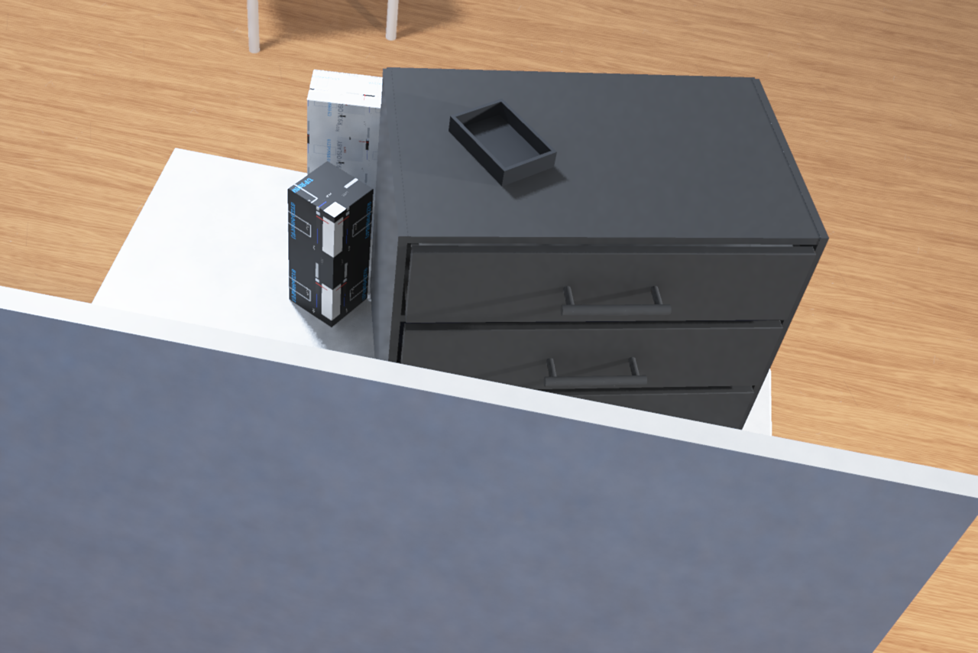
Between the box @ (328, 242) and the spot at pixel (724, 240), the one lying at greater depth is the box @ (328, 242).
Seen from the camera, the spot at pixel (746, 280) lies at a depth of one hundred twenty-three centimetres.
Subtracting the depth of the spot at pixel (402, 637) from that of the spot at pixel (350, 242) gives thirty-two centimetres.
distance from the spot at pixel (350, 242) to the box @ (328, 242) is roughly four centimetres
